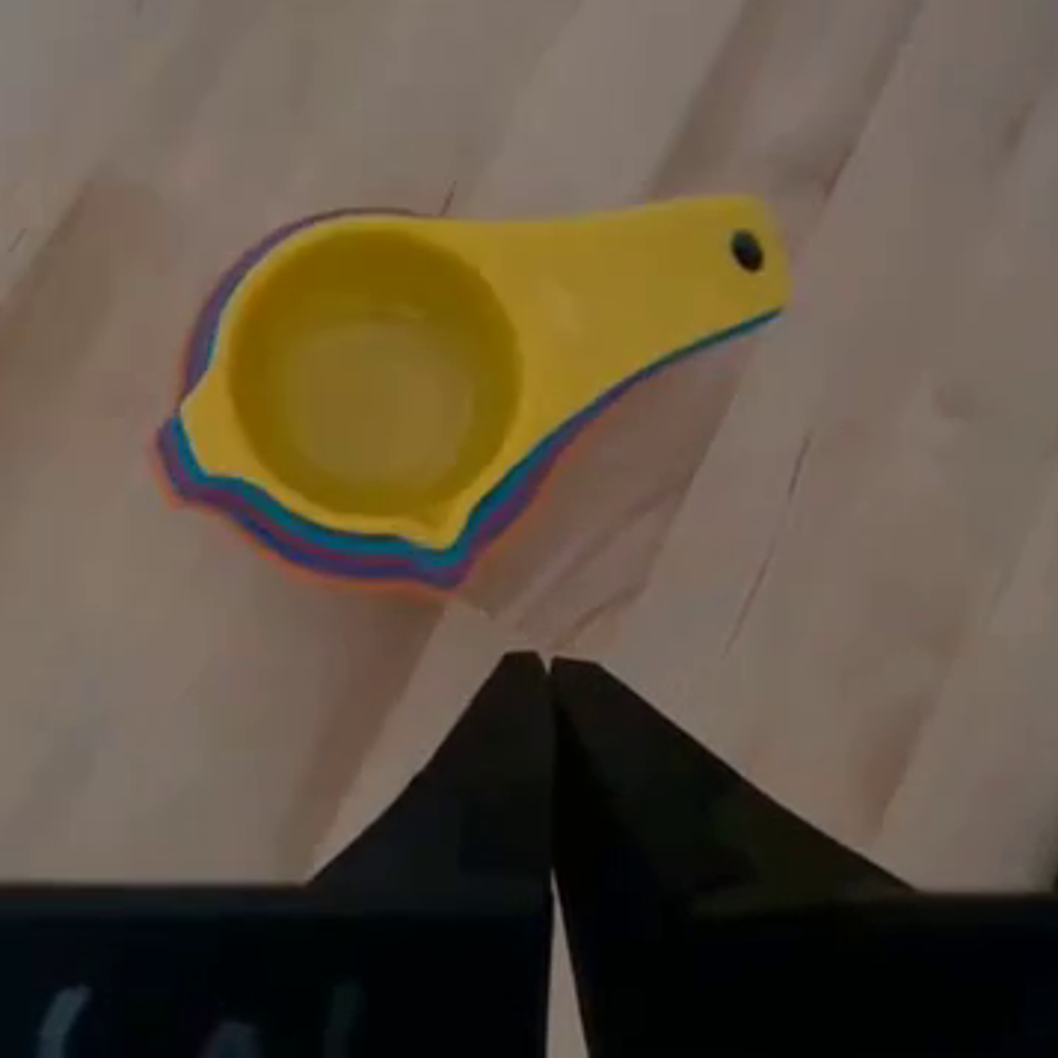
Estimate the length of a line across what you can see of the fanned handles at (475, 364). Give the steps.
Actual size ≈ 6.9 cm
Edges: (468, 221), (485, 553)
Size in pixels = sqrt((485 - 468)^2 + (553 - 221)^2) = 332 px
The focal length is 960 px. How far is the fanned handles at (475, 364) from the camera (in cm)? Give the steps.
Depth = focal length * actual size / size in pixels = 960 * 6.9 / 332 = 20.0 cm
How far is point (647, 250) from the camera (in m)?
0.21
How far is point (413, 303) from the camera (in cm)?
20.8
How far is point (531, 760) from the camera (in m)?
0.08
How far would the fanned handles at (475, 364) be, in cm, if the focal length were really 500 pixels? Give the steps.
Depth = focal length * actual size / size in pixels = 500 * 6.9 / 332 = 10.4 cm
